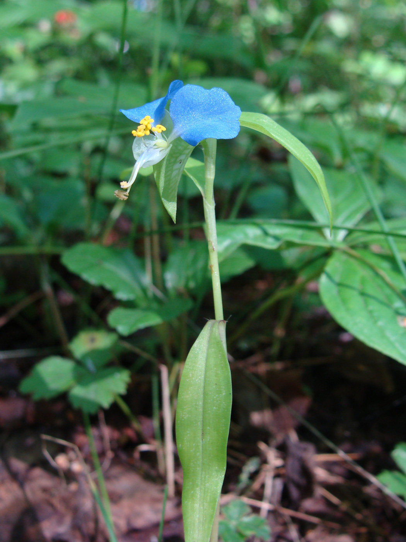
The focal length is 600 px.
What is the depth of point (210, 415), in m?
0.138
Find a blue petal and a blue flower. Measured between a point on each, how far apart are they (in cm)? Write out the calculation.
Blue petal: pixel (204, 114), depth ≈ 13.3 cm
Blue flower: pixel (179, 122), depth ≈ 13.5 cm
Difference across the image ≈ 0.6 cm
Depth difference = 13.5 - 13.3 = 0.2 cm
Total distance = sqrt(difference across the image^2 + depth difference^2) = sqrt(0.6^2 + 0.2^2) = 0.6 cm
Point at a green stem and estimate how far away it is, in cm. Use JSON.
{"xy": [212, 223], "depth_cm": 14.4}
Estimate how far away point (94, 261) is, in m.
0.235
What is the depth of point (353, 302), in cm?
19.0
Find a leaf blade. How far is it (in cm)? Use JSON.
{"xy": [289, 146], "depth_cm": 13.1}
